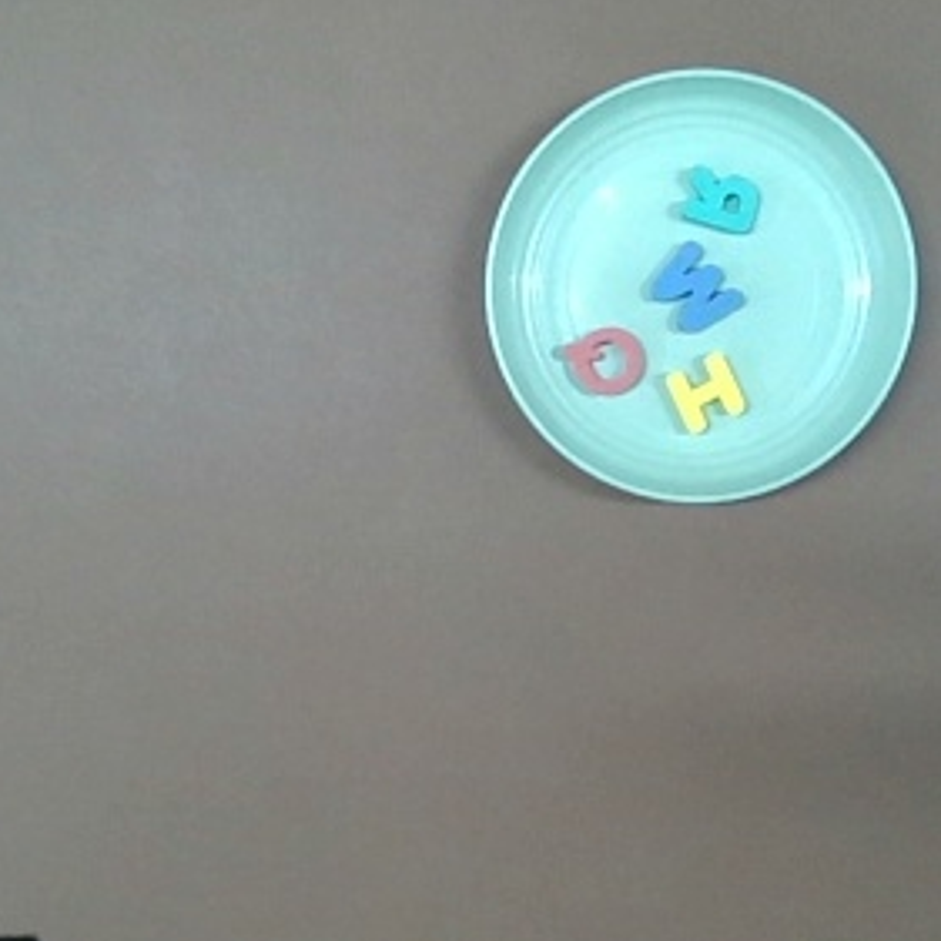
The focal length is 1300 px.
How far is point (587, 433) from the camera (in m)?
0.622
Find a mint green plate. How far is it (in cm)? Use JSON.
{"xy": [694, 172], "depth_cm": 61.6}
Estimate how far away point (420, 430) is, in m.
0.638
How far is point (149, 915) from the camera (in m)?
0.665
